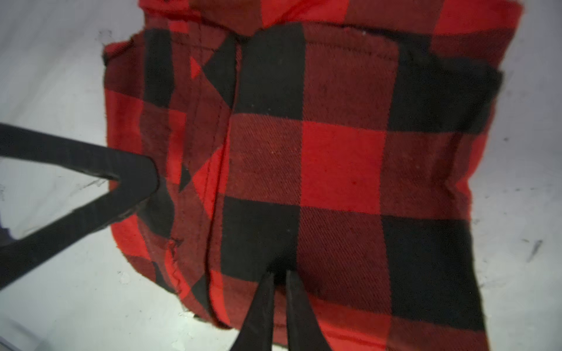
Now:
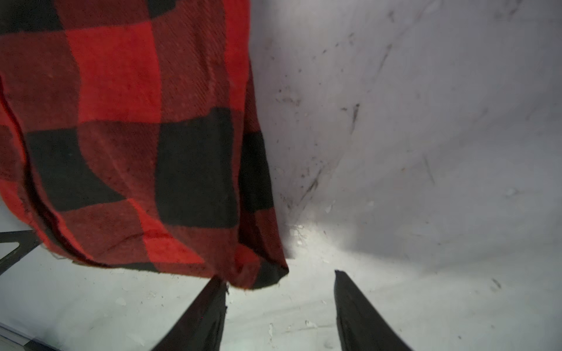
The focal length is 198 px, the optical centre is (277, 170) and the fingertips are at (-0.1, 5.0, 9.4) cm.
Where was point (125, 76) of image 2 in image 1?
[349, 169]
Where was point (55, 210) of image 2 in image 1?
[219, 272]
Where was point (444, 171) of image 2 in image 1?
out of view
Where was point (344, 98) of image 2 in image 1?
[528, 231]
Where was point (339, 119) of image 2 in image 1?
[517, 247]
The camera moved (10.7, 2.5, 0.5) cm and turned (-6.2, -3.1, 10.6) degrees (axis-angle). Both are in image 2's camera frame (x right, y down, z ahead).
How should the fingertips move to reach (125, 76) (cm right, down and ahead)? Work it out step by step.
Same point in image 1: (349, 169)
Lens distortion: small
Corrected for the turn = (349, 169) rotated by (6.2, 3.1, -10.6) degrees = (359, 133)
Parallax in x = 359 - 125 = 234 px
Pixels from centre = 359 - 277 = 82 px
Depth = (focal length · move right - pixels from centre · move ahead) / parallax = (198 · 10.7 - 82 · 0.5) / 234 = (2118.6 - 41) / 234 = 2077.6 / 234 = 8.9 cm
Right of the camera ≈ -6.9 cm
Down from the camera ≈ -4.0 cm
From the fingertips = (right, down, depth) - fingertips = (-6.9, -4.0, 8.9) - (-0.1, 5.0, 9.4) = (-6.8, -9.0, -0.5) cm
Between the fingers? no
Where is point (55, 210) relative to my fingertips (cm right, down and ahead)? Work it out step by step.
Same point in image 1: (219, 272)
Lens distortion: small
Corrected for the turn = (219, 272) rotated by (6.2, 3.1, -10.6) degrees = (250, 253)
Parallax in x = 250 - 55 = 195 px
Pixels from centre = 250 - 277 = -27 px
Depth = (focal length · move right - pixels from centre · move ahead) / parallax = (198 · 10.7 - (-27) · 0.5) / 195 = (2118.6 - (-13.5)) / 195 = 2132.1 / 195 = 10.9 cm
Right of the camera = (x - centre x) · depth / focal length = (55 - 277) · 10.9 / 198 = -12.2 cm
Down from the camera = (y - centre y) · depth / focal length = (210 - 170) · 10.9 / 198 = 2.2 cm
From the fingertips = (right, down, depth) - fingertips = (-12.2, 2.2, 10.9) - (-0.1, 5.0, 9.4) = (-12.1, -2.8, 1.5) cm
Between the fingers? no
